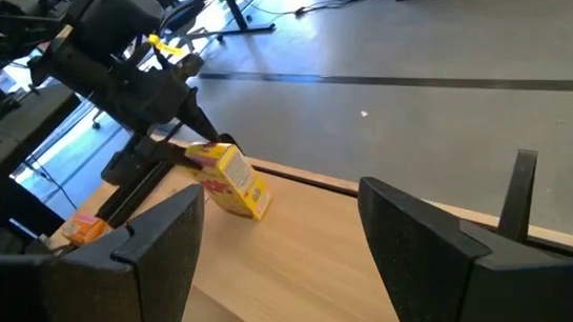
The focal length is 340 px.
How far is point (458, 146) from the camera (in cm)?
150.5
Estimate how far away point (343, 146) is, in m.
1.805
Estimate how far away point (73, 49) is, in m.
0.349
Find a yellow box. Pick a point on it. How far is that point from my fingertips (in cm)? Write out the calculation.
Where the fingertips would meet: pixel (283, 190), depth ~ 10.9 cm
Yellow box: pixel (228, 178), depth ~ 43.1 cm
Forward = object depth - fingertip depth = 43.1 - 10.9 = 32.2 cm
Right of the fingertips ~ -3.8 cm
Down from the fingertips ~ 3.9 cm
Total distance = sqrt(forward**2 + right**2 + down**2) = sqrt(32.2**2 + (-3.8)**2 + 3.9**2) = 32.7 cm
